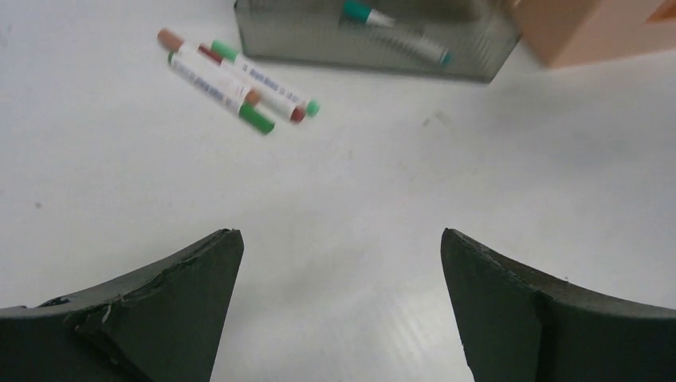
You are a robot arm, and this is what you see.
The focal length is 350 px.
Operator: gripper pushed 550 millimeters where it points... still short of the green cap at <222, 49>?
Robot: No
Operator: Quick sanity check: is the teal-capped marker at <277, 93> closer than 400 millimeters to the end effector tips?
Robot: Yes
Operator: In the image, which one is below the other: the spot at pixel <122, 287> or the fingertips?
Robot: The spot at pixel <122, 287>
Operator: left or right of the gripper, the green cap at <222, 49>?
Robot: Left
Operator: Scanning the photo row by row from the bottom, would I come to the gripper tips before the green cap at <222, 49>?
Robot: Yes
